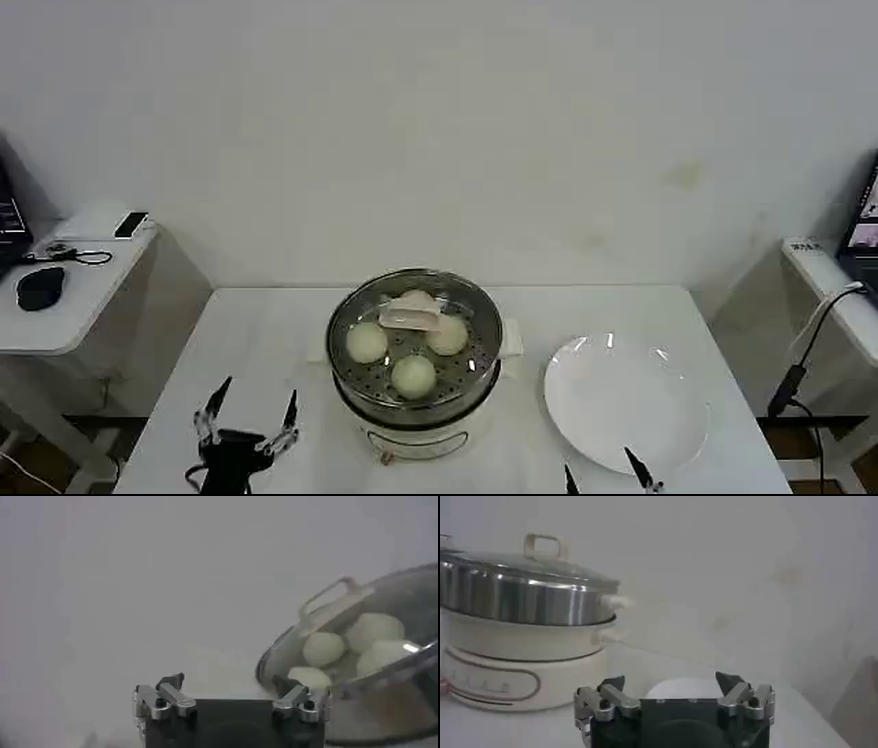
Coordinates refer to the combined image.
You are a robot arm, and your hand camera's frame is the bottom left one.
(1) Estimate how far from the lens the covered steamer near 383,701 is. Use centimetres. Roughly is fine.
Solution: 20
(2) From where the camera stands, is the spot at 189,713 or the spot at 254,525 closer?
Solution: spot at 189,713
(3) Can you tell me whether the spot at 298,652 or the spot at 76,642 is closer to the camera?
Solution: spot at 298,652
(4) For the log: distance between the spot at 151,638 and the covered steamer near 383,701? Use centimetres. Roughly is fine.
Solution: 56
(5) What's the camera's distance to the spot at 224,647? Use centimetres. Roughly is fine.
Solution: 65
